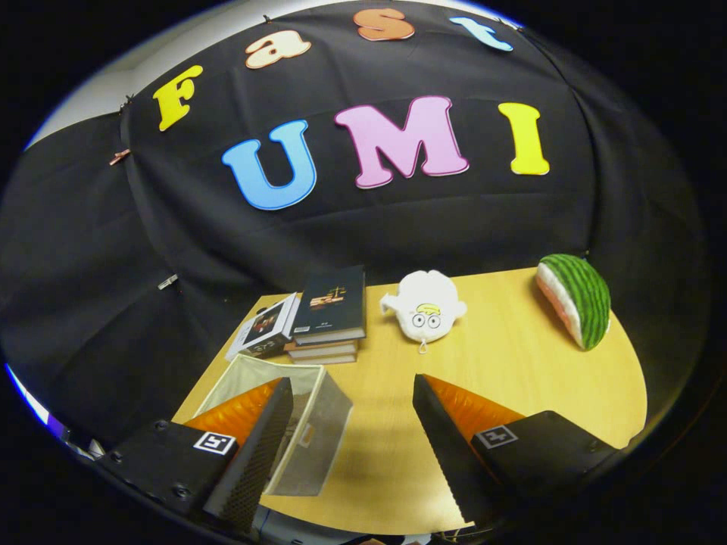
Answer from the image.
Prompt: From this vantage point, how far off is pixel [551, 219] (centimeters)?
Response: 70.4 cm

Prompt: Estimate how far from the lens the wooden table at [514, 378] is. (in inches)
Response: 14.8 in

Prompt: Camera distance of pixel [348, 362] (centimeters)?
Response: 54.9 cm

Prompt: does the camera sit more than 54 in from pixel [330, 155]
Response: Nope

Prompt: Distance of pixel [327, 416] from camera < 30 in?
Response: Yep

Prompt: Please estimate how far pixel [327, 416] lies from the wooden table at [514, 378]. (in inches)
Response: 14.0 in

